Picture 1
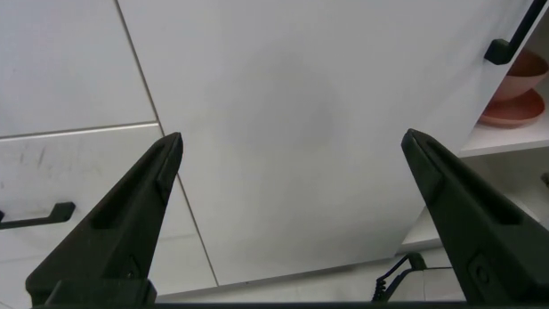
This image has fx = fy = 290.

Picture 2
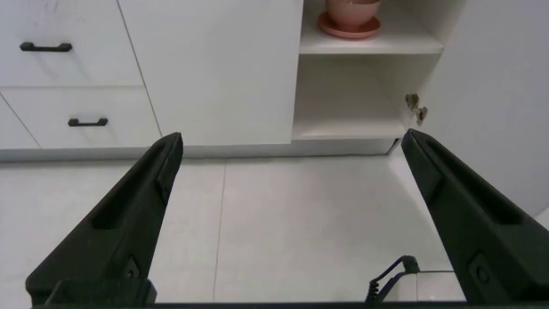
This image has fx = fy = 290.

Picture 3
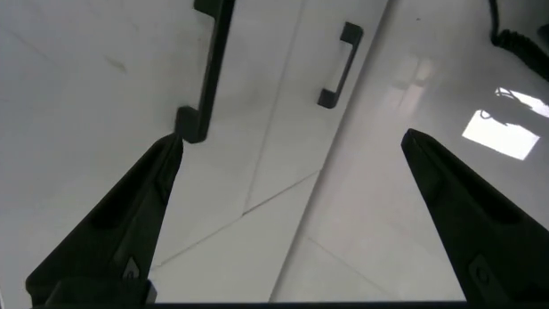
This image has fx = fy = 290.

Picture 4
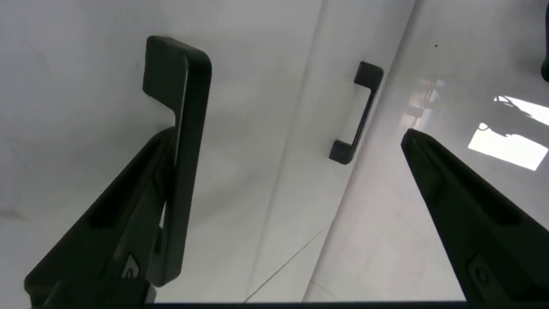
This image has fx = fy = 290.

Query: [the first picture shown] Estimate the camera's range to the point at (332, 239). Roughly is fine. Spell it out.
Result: fifty-three centimetres
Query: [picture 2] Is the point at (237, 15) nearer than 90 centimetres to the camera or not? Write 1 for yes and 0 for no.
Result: 1
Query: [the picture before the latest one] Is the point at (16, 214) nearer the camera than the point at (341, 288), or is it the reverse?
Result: the point at (16, 214)
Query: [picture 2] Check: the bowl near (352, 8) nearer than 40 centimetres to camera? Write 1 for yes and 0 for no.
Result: 0
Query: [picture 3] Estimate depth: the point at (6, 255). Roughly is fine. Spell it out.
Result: sixteen centimetres
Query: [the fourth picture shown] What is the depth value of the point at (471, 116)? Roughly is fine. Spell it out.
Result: forty-two centimetres
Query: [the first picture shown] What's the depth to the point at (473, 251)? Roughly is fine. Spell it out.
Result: nine centimetres
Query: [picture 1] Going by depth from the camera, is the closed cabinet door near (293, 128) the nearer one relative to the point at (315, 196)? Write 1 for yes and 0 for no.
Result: 1
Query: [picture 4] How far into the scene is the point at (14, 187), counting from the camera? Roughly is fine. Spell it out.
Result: nine centimetres
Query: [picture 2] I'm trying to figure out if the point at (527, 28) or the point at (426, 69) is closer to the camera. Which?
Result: the point at (527, 28)
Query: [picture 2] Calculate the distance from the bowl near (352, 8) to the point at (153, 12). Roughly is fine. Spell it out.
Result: forty-seven centimetres
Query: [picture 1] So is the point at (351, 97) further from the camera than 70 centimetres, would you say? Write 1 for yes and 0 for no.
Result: 0
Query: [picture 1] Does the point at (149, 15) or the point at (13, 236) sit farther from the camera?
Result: the point at (13, 236)
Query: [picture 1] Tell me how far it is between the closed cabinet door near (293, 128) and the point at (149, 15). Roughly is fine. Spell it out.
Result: seventeen centimetres
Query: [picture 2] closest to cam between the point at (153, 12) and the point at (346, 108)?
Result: the point at (153, 12)
